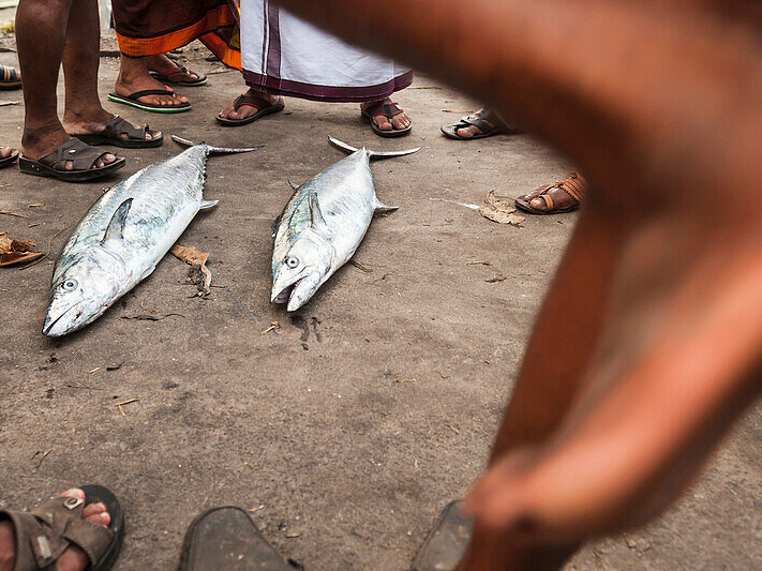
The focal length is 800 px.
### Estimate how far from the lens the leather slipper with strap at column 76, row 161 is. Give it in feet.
Around 5.9 ft

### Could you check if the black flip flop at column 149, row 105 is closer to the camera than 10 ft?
Yes

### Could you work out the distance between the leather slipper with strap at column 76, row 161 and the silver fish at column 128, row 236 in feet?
Around 1.5 ft

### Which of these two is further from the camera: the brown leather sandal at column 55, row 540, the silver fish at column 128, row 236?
The silver fish

